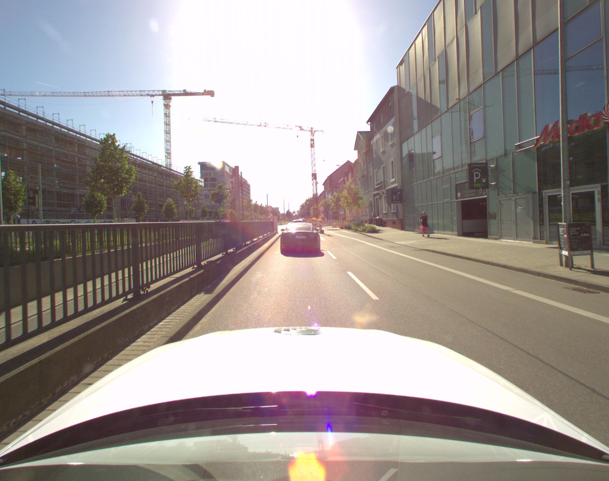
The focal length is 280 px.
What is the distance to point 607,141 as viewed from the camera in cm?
1044

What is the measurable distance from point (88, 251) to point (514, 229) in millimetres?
18101

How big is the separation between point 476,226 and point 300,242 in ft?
47.7

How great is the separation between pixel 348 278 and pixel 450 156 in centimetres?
1765

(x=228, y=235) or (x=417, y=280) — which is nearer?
(x=417, y=280)

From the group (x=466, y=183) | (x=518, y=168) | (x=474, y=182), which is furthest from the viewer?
(x=466, y=183)

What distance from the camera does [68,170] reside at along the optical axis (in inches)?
2088

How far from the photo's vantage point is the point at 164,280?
4.72 m

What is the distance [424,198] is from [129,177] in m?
22.7

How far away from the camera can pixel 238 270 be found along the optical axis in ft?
25.9

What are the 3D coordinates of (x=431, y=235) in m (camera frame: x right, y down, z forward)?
(9.74, -0.47, 22.33)

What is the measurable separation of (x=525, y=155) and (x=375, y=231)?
15.6m

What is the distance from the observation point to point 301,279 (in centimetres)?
750

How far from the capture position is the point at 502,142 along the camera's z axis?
1554 centimetres

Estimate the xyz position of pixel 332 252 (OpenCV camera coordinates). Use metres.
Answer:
(1.32, 0.53, 13.93)

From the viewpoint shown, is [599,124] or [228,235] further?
[599,124]

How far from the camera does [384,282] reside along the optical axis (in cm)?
714

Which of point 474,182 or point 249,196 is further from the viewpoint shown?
point 249,196

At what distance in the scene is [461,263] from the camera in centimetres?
1022

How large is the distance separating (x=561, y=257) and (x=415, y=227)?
1959 cm

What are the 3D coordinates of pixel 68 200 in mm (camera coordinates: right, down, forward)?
(-50377, -8454, 57776)

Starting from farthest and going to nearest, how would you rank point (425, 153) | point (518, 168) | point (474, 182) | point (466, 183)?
point (425, 153)
point (466, 183)
point (474, 182)
point (518, 168)

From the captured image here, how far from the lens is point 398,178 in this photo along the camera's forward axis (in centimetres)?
3067
